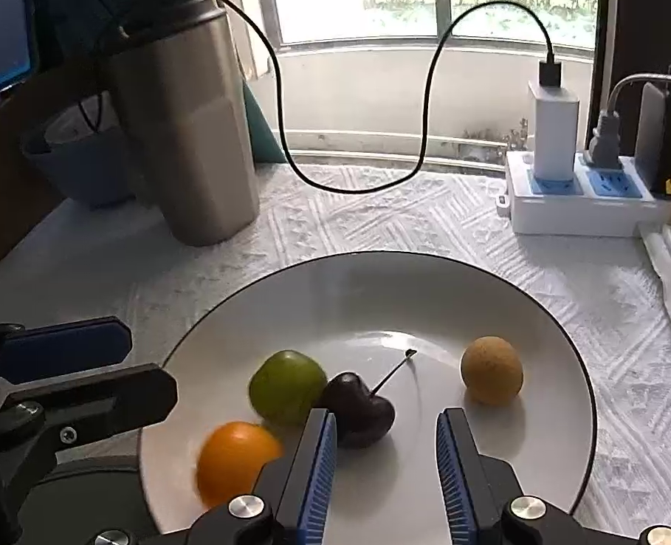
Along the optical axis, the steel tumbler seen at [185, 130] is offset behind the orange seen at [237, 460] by 0.112 meters.
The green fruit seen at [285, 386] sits 0.170 meters from the camera.
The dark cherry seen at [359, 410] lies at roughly 0.160 meters from the camera.
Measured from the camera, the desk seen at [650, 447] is 0.145 meters away.
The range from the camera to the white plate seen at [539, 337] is 0.175 meters.
